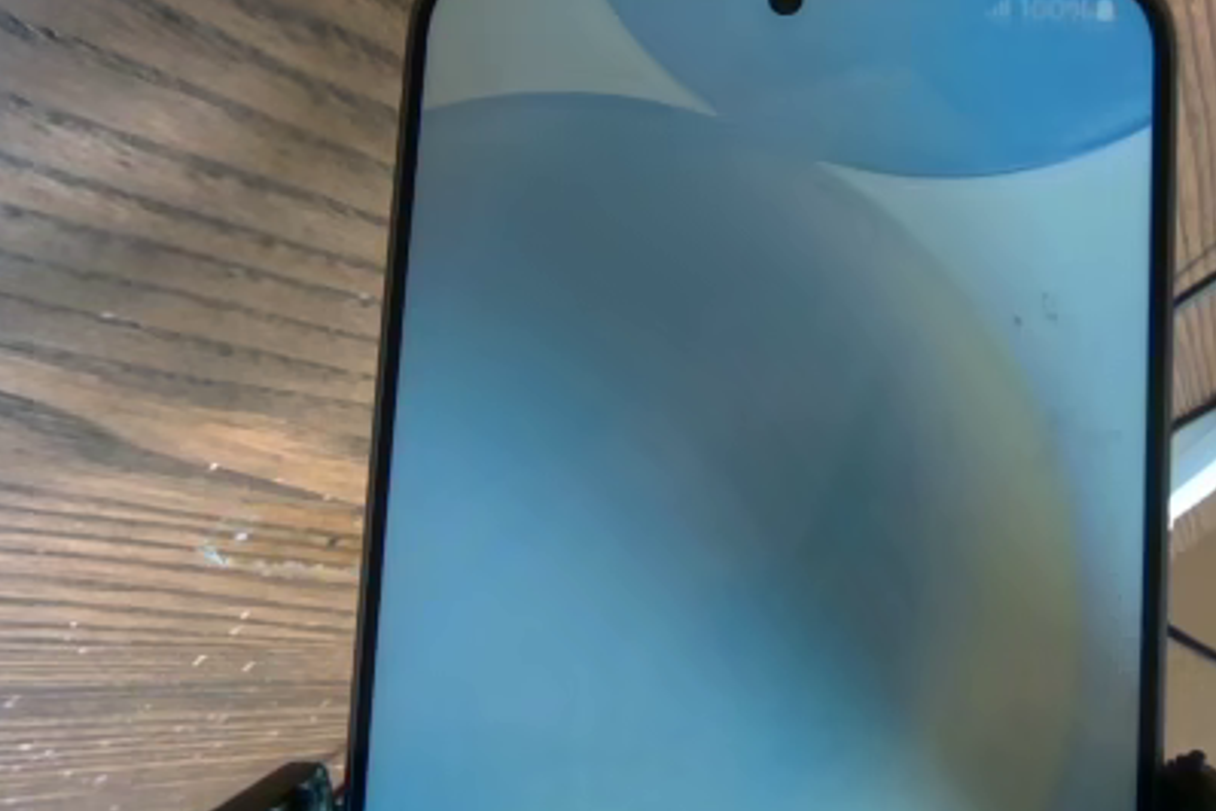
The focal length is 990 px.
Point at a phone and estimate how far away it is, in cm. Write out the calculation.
Position in the image: (760, 705)
Edges: (373, 476), (1165, 496)
Size in pixels = sqrt((1165 - 373)^2 + (496 - 476)^2) = 792 px
Real size: about 6.7 cm
Depth = focal length * real size / size in pixels = 990 * 6.7 / 792 = 8.4 cm
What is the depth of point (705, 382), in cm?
8.4
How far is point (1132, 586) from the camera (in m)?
0.084
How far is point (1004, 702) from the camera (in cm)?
8.5
